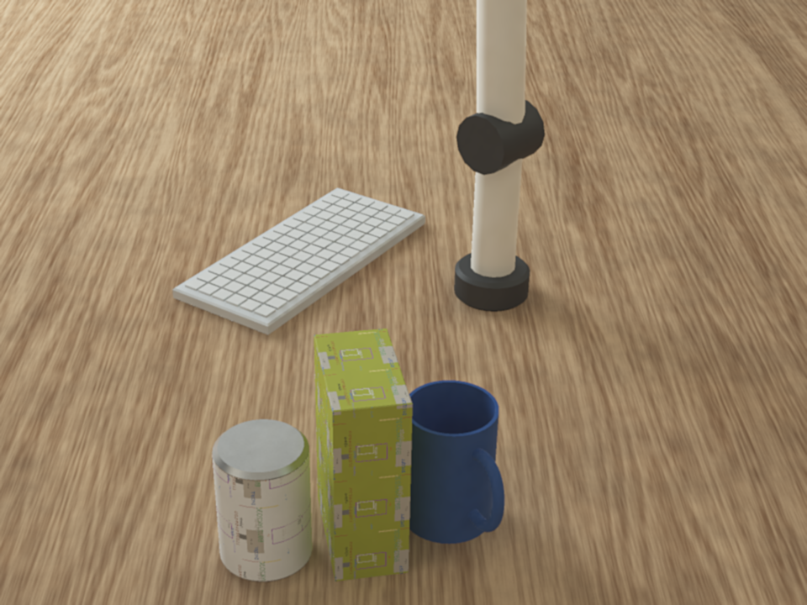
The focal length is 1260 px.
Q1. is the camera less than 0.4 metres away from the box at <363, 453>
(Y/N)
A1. N

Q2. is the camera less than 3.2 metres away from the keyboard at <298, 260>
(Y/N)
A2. Y

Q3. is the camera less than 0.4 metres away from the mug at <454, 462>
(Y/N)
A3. N

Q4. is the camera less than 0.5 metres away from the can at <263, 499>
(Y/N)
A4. N

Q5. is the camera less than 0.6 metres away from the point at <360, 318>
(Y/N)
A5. N

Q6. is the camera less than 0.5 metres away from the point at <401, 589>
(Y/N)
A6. N

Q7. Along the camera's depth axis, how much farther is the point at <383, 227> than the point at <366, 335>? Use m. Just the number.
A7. 0.48

